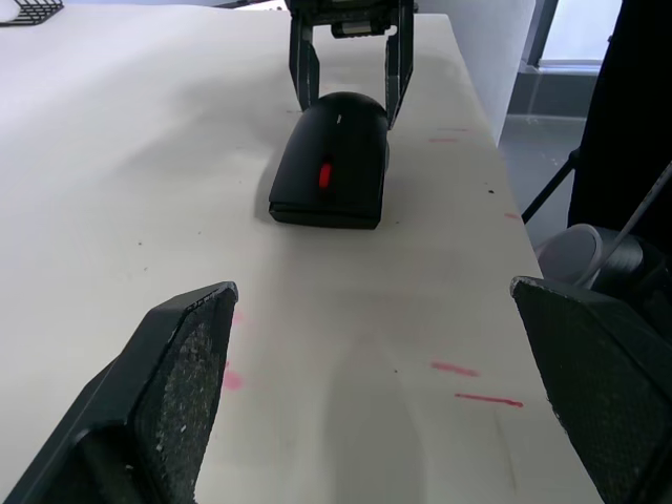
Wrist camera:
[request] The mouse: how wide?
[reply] 2 inches
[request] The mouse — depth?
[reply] 8 inches
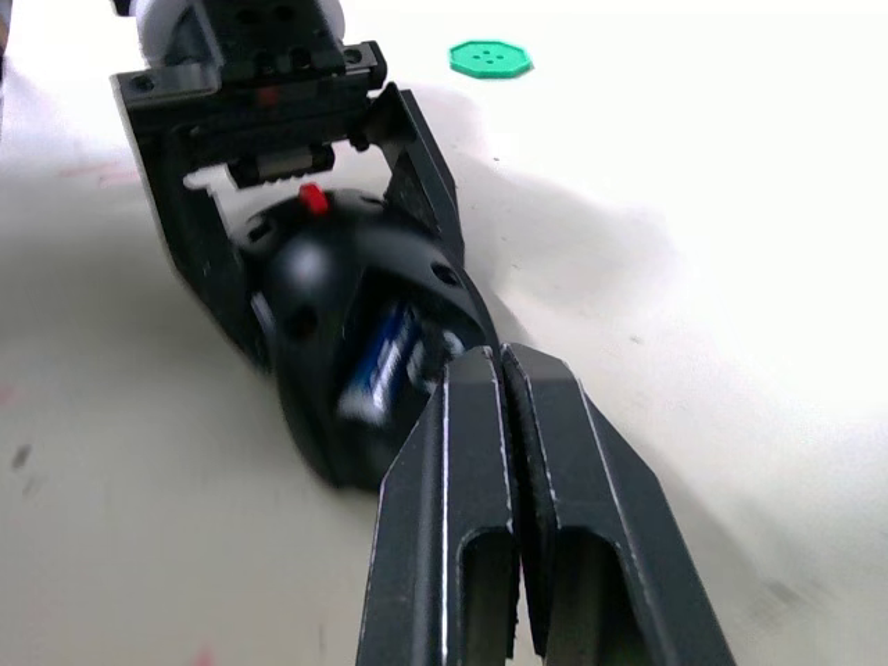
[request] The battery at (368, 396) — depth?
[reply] 5 inches
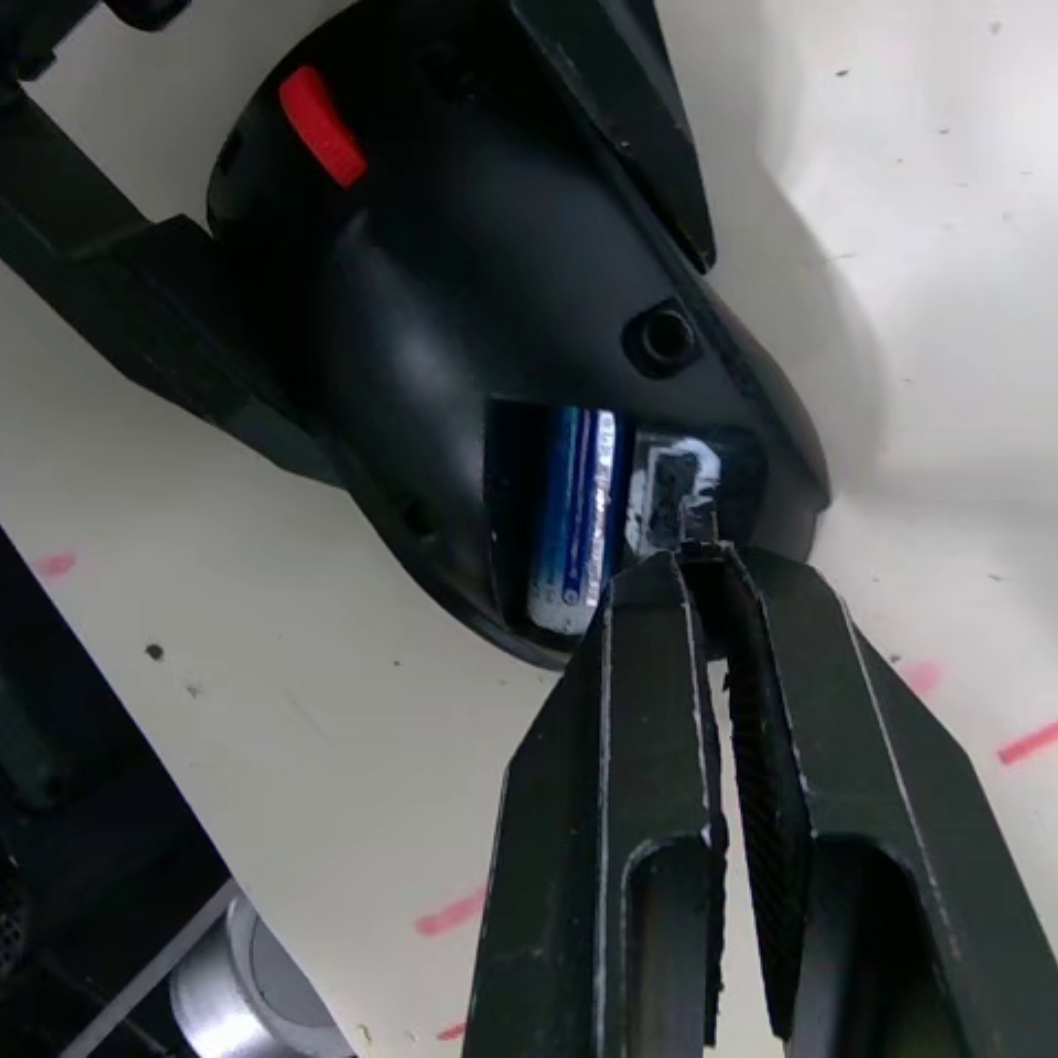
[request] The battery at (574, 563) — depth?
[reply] 5 inches
